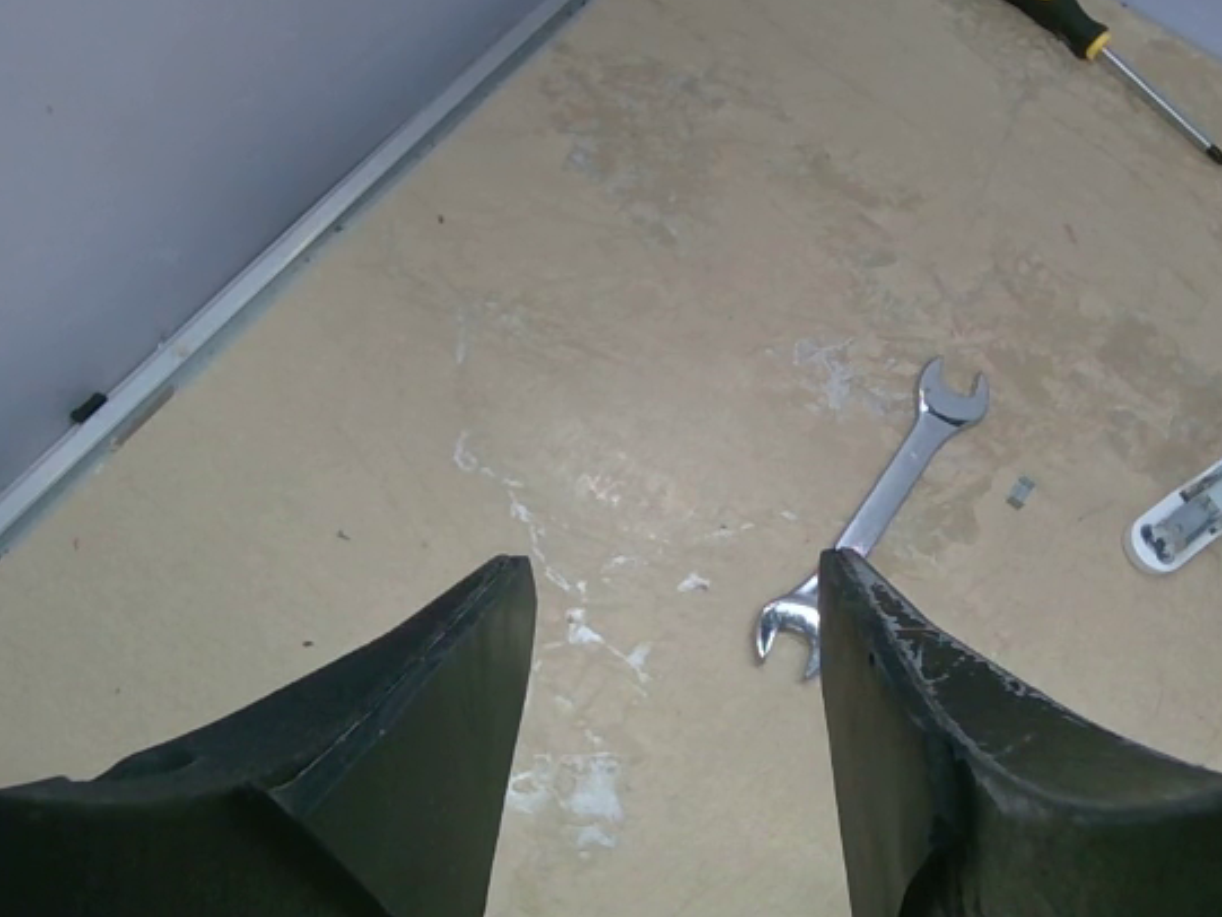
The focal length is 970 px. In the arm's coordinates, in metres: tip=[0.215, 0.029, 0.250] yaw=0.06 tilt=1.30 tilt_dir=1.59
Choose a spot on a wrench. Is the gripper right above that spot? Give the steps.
Wrench: pixel (949, 409)
Spot straight below the gripper: (590, 761)
Error right in the image ~ 0.154 m
Error up in the image ~ 0.157 m
Image right, in the arm's axes = (cos(yaw), sin(yaw)) = (cos(0.06), sin(0.06)) = (0.998, 0.060)
Image up, in the arm's axes = (-sin(yaw), cos(yaw)) = (-0.060, 0.998)
Move = error right * image right + error up * image up = 0.154 * (0.998, 0.060) + 0.157 * (-0.060, 0.998) = (0.144, 0.166) m
Target = tip + move = (0.215, 0.029) + (0.144, 0.166) = (0.359, 0.195) m
Length of the move = sqrt(0.144**2 + 0.166**2) = 0.220 m
Lined up (within 0.02 m)? 0.220 >= 0.02, so no
